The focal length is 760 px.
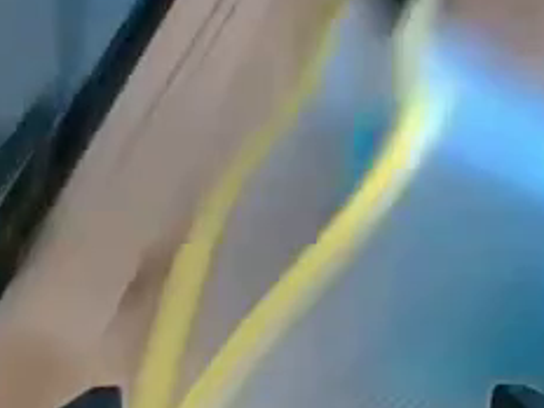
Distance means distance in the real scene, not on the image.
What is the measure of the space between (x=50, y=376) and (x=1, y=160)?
9.6cm

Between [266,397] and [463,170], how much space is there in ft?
0.56

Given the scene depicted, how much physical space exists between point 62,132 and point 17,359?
0.13 metres

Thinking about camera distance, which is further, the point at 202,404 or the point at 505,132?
the point at 505,132

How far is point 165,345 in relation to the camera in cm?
34.0

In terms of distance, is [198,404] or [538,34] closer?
[198,404]

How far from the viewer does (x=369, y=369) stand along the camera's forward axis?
1.140 feet

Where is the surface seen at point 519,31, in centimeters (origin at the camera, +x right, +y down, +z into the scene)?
(15.0, -10.4, 48.6)

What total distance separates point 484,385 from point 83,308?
0.620 ft

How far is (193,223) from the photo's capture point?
0.38 meters

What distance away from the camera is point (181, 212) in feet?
1.25

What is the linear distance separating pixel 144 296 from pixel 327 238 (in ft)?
0.32

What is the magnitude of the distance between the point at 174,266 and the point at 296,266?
0.194ft

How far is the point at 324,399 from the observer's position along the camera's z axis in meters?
0.34

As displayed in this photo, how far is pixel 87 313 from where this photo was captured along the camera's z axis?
1.127ft

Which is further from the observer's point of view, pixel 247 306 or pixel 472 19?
pixel 472 19

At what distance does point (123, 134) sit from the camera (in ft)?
1.32

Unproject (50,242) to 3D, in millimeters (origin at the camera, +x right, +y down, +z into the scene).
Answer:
(-106, 19, 361)

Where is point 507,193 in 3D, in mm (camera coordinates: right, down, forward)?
(125, -5, 416)

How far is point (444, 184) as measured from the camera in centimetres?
41.4

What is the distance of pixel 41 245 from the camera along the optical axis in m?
0.36
